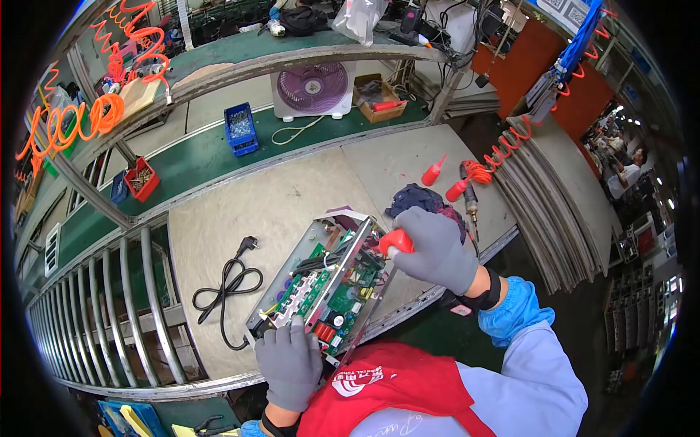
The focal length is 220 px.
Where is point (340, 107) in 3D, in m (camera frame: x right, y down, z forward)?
(-0.049, -0.449, 0.871)

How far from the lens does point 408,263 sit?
0.919ft

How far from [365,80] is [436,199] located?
0.680 m

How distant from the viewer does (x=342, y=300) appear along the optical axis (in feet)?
1.359

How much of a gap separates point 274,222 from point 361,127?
1.813ft

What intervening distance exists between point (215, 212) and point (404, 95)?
0.995 meters

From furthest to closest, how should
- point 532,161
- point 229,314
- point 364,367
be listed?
point 532,161
point 229,314
point 364,367

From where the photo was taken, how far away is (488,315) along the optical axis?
11.12 inches

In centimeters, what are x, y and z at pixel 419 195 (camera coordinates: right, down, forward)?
(23.5, -6.6, 75.4)

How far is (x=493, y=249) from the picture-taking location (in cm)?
75.5

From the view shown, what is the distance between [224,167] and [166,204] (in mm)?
284

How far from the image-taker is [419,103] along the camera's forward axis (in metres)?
1.097

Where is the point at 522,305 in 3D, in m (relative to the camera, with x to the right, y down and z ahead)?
(0.261, 0.141, 0.249)

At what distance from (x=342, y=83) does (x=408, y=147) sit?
0.384 meters

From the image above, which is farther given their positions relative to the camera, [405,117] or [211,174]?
[405,117]

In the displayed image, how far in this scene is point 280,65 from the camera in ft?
1.559

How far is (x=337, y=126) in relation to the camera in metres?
0.897

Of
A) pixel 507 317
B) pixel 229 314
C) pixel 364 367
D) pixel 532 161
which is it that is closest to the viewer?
pixel 507 317

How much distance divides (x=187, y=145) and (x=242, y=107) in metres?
0.337

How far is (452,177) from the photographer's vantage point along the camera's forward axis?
87.3 cm

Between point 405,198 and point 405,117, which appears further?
point 405,117

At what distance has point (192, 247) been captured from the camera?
589 mm
